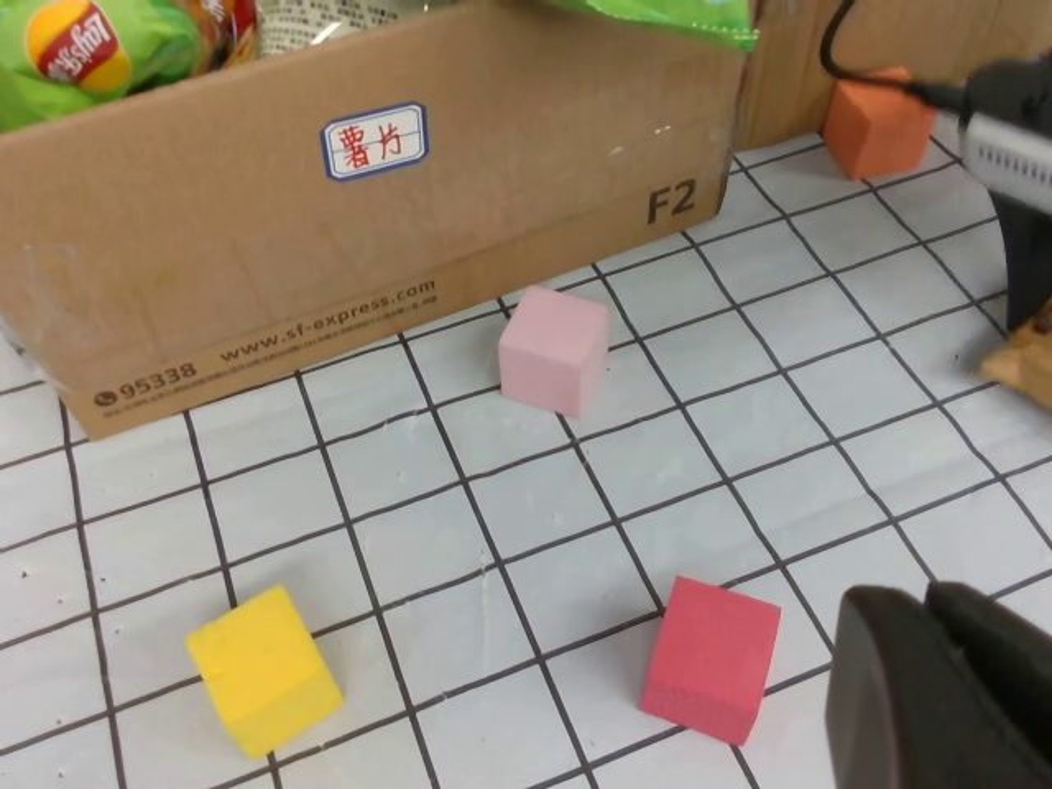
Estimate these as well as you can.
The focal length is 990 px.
How far should the jaws open to grab the orange cube near (875, 125), in cm?
About 5.1 cm
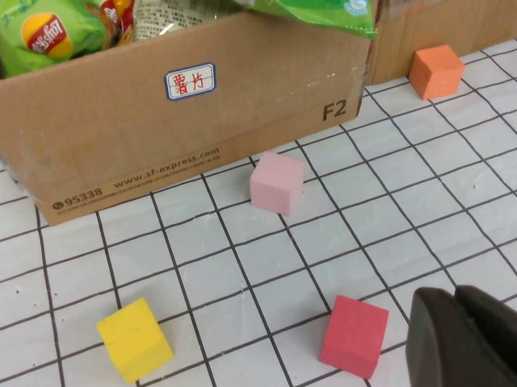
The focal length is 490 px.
How far should the jaws open to grab the red foam cube near (354, 335), in cm?
About 3.6 cm
